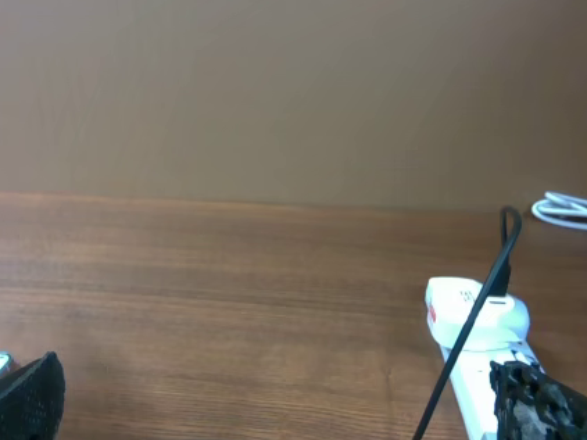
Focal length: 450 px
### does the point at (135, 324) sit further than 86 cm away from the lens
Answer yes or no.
no

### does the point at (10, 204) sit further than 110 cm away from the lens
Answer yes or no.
no

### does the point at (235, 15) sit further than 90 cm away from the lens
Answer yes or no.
no

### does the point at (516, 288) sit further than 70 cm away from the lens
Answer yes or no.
no

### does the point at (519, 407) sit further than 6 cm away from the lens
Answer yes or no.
yes

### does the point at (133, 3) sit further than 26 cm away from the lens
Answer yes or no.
yes

